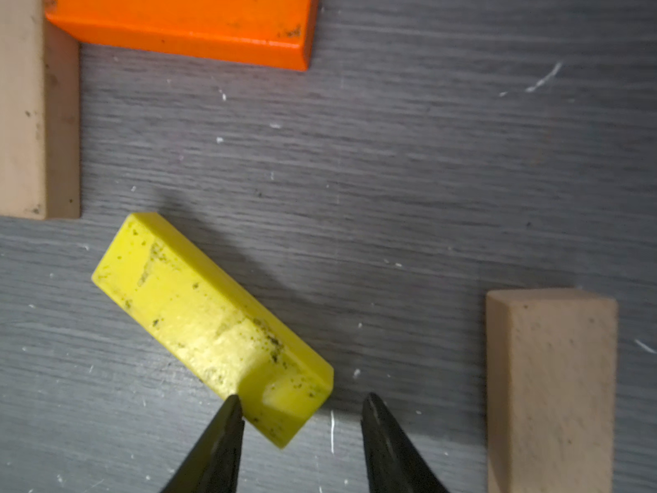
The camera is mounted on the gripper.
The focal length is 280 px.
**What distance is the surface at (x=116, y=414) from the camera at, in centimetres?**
11.5 centimetres

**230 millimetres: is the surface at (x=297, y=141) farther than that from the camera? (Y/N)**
N

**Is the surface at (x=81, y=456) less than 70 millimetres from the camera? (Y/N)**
N

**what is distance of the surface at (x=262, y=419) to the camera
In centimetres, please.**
9.2 centimetres

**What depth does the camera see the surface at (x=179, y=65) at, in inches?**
3.9 inches

